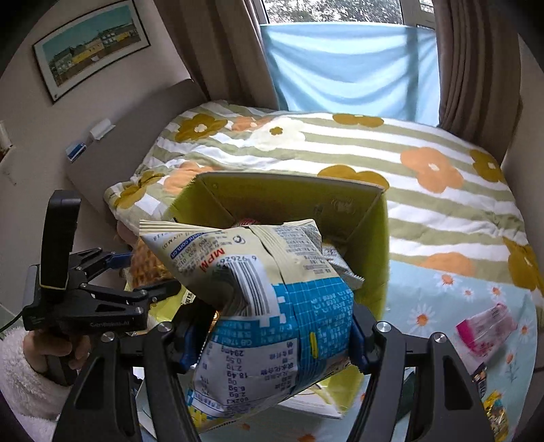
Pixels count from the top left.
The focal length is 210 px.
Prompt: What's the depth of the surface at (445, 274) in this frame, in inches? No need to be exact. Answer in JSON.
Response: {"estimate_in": 10}

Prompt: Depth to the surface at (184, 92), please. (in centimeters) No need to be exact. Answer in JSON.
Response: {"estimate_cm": 109}

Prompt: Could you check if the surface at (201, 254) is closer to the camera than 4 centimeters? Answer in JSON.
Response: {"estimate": false}

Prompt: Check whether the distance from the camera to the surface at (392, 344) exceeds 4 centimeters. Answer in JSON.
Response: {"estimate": true}

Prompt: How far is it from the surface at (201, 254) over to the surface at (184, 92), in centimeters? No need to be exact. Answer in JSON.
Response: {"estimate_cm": 151}

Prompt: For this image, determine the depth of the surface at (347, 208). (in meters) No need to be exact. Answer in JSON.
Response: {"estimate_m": 0.26}

